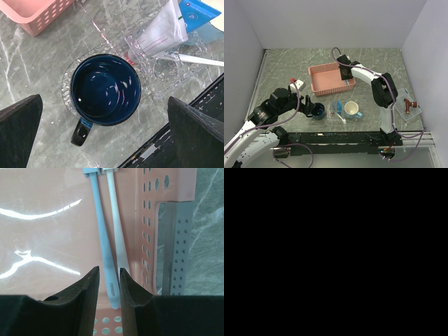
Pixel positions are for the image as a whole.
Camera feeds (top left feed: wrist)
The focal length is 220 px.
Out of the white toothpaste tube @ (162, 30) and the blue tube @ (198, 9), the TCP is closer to the white toothpaste tube.
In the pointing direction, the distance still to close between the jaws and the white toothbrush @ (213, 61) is 12.1 centimetres.
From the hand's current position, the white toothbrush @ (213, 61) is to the right.
